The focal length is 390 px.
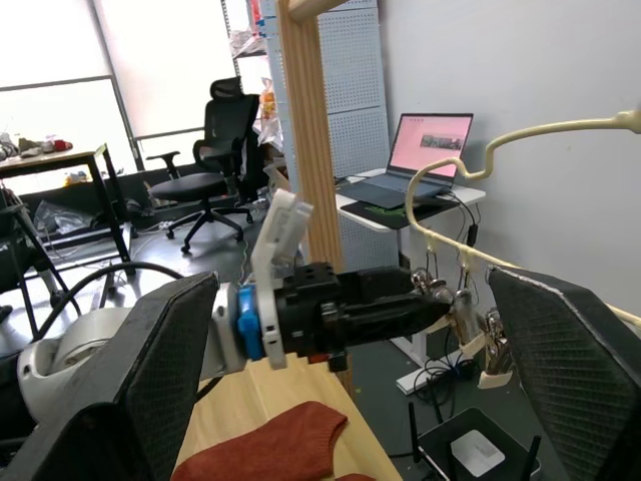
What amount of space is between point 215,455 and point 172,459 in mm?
389

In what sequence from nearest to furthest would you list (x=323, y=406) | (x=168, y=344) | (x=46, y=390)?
1. (x=168, y=344)
2. (x=46, y=390)
3. (x=323, y=406)

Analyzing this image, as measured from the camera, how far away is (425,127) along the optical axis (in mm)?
1406

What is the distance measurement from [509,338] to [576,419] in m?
0.028

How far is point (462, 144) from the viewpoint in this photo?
1.234 meters

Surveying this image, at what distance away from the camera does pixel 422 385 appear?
1.279 m

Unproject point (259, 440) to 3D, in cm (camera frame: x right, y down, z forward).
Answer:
(-6.6, 21.9, 42.3)

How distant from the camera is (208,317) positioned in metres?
0.103

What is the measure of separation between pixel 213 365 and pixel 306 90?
0.352m

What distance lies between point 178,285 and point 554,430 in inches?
3.38

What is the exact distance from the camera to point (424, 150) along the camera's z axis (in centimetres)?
138.5

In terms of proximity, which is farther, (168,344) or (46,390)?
(46,390)

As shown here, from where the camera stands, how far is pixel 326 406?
45.2cm

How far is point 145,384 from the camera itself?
63mm

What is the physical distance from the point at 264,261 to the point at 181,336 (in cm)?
18.3

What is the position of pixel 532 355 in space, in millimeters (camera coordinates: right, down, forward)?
(47, 26, 86)

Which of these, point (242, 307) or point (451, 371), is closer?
point (242, 307)

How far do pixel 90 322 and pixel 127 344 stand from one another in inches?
8.81

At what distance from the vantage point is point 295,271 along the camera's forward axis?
0.278 metres

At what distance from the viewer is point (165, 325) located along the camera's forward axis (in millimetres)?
73

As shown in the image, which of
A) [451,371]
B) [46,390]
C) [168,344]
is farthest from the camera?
[451,371]

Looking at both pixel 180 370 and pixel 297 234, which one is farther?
pixel 297 234

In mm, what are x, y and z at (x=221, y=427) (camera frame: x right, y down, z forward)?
(-113, 216, 445)
